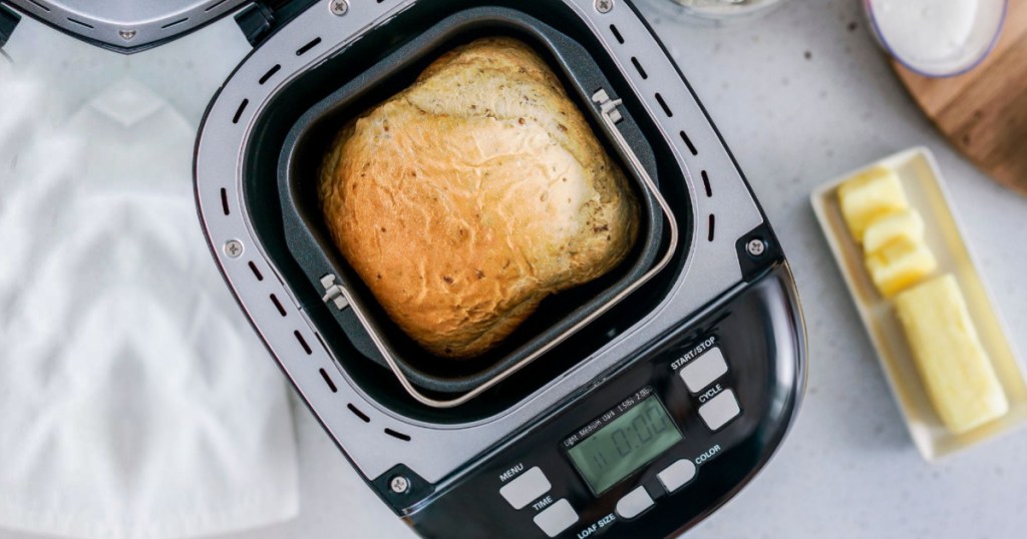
[INFO] the digital display screen z distance from camera: 0.525 m
[INFO] the butter pat at <950, 355> ↔ the digital display screen at <623, 441> distance: 0.244 m
[INFO] the baked bread loaf at <476, 198> to the spot at <58, 206> dist: 0.297 m
